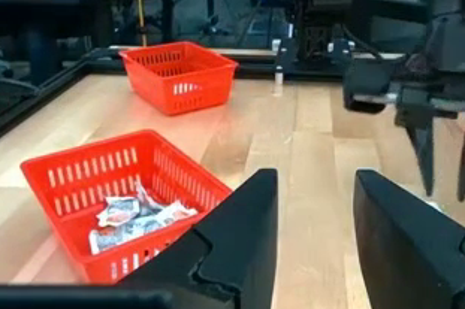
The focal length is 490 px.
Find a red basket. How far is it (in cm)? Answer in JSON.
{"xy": [172, 87], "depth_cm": 61.1}
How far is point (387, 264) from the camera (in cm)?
8.2
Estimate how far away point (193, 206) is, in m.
0.39
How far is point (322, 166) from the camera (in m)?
0.51
